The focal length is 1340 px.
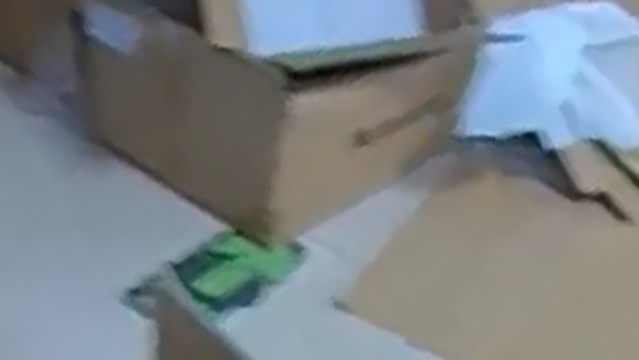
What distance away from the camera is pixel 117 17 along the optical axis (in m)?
1.92

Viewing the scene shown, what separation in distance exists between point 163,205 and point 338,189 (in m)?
0.26

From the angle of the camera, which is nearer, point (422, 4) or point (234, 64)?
point (234, 64)

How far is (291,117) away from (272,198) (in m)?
0.17

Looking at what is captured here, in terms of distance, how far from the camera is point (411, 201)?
1.99 metres

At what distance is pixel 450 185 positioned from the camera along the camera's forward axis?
2.00 m

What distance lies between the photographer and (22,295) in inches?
69.69

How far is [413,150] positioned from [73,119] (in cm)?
51.5

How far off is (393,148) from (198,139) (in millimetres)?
297

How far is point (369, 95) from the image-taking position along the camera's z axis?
1854 millimetres

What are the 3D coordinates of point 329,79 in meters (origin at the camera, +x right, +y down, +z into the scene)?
(0.013, -0.133, 1.786)

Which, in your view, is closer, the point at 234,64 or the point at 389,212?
the point at 234,64

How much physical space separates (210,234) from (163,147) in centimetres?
14.8

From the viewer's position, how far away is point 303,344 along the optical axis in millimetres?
1843

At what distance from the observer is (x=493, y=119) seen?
6.323 feet

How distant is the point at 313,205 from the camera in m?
1.99

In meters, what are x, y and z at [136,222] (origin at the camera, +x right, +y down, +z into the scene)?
(-0.259, 0.059, 1.886)

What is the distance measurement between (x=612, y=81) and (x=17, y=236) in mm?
887

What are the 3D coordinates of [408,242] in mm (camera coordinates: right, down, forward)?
(127, 89, 1954)

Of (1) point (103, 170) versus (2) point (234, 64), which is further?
(1) point (103, 170)

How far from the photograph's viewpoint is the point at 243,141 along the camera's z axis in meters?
1.86
